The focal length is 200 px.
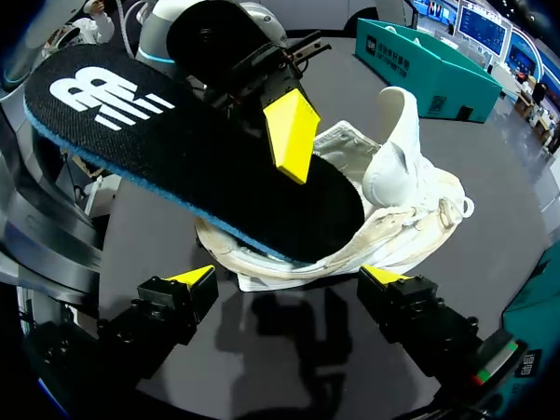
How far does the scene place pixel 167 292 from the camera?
64 millimetres

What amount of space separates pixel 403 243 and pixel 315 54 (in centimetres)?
16.6

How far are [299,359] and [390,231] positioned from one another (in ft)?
0.502

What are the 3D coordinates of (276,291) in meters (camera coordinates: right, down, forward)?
(-0.004, 0.085, 0.193)

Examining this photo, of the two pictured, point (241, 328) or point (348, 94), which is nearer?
point (241, 328)

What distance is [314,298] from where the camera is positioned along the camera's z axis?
18.6cm

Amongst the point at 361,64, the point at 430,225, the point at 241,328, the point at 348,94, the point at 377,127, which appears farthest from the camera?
the point at 361,64

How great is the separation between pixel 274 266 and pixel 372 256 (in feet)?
0.241

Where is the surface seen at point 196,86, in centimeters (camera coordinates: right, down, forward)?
(-23.6, -33.7, 43.1)

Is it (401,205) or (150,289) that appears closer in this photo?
(150,289)

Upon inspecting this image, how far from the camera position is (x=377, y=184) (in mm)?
93

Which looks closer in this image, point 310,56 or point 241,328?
point 310,56

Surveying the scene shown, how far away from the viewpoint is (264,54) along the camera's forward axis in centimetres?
10.5

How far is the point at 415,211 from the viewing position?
11.3 centimetres

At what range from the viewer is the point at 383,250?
0.445 feet

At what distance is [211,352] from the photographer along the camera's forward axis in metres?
0.165

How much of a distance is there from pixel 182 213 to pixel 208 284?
18.1cm

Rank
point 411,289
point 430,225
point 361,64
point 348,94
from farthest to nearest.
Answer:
point 361,64
point 348,94
point 430,225
point 411,289

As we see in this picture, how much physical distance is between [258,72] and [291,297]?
20.2 centimetres

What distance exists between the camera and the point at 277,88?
9.9 centimetres

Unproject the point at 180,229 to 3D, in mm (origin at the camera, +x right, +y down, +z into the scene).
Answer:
(-132, 27, 238)

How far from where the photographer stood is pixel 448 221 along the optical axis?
14.3 cm
